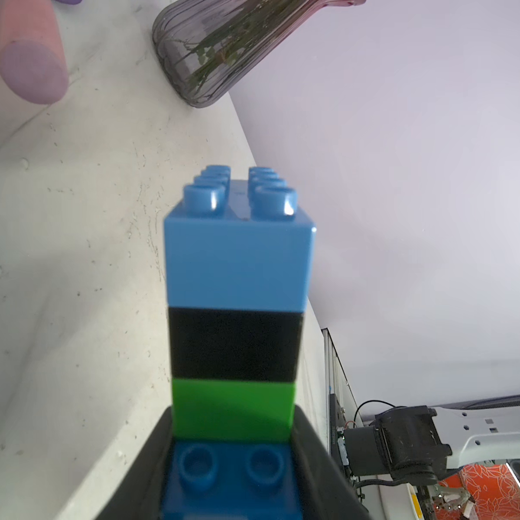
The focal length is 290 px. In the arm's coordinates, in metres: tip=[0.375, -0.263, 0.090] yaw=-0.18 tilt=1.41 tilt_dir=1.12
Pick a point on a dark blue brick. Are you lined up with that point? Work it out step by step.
Dark blue brick: pixel (230, 476)
Going straight down, the gripper lands at: (85, 452)
Gap right in the picture ≈ -0.014 m (measured in the arm's xy plane; from this camera angle, the point appears right of the landing spot)
Gap up in the picture ≈ -0.017 m
Picture right, in the arm's axes = (cos(yaw), sin(yaw)) = (cos(-0.18), sin(-0.18)) = (0.984, -0.179)
Picture up, in the arm's axes = (-sin(yaw), cos(yaw)) = (0.179, 0.984)
Move = gap right · picture right + gap up · picture up = -0.014 · (0.984, -0.179) + (-0.017) · (0.179, 0.984) = (-0.017, -0.014) m
New position = tip + move = (0.375, -0.263) + (-0.017, -0.014) = (0.358, -0.277) m
Distance to move = √((-0.017)² + (-0.014)²) = 0.022 m
Lined up (within 0.02 m)? 0.022 ≥ 0.02, so no
